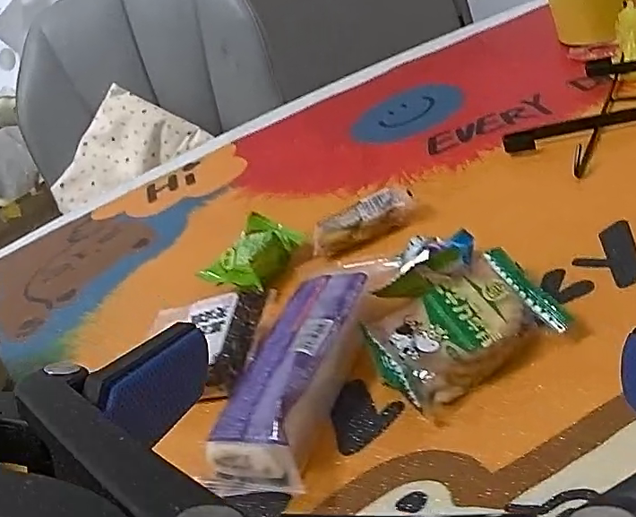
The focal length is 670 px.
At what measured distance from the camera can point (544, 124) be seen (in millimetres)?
429

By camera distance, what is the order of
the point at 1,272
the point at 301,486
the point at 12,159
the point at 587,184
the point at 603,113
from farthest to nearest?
the point at 12,159 > the point at 1,272 > the point at 603,113 > the point at 587,184 > the point at 301,486

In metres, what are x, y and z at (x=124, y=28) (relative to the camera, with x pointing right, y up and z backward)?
(-0.350, 0.393, -1.104)

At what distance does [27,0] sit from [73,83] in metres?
0.897

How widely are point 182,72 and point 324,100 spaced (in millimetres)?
582

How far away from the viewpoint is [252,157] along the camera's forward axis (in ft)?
1.875

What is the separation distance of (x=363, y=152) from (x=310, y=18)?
63.41 inches

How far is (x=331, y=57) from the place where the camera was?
80.45 inches

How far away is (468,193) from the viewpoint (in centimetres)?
40.2

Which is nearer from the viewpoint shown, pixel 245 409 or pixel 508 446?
pixel 508 446

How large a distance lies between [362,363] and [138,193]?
0.362m

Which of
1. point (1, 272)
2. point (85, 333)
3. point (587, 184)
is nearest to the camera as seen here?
point (587, 184)

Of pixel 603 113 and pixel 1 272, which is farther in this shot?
pixel 1 272

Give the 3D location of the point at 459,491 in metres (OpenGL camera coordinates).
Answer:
(0.052, -0.091, -0.244)

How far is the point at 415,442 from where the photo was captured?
0.892 feet

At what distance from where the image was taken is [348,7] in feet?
6.479

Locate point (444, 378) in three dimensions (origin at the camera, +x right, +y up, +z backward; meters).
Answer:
(0.052, -0.051, -0.275)

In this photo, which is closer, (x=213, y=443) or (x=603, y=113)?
(x=213, y=443)

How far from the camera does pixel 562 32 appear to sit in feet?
1.683

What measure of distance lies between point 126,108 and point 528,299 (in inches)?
37.25

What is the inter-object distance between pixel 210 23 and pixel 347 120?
59.5 cm

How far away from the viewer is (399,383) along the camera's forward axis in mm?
290

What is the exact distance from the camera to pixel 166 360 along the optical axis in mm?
122
